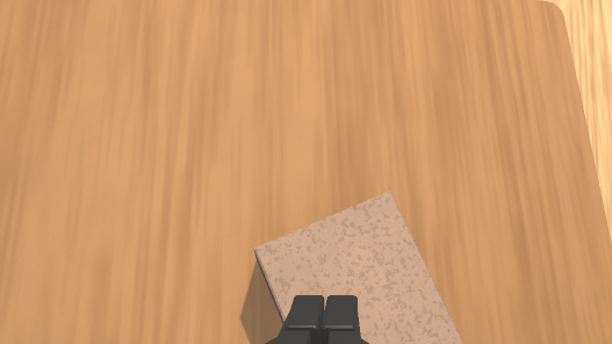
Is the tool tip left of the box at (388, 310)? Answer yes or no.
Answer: yes
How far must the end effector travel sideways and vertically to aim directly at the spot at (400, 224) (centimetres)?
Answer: 2.7 right, 0.5 up
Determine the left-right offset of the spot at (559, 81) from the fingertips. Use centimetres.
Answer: 13.9 right
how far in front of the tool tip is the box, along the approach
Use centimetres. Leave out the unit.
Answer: 3.5
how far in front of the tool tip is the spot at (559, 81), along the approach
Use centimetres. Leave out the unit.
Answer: 17.7
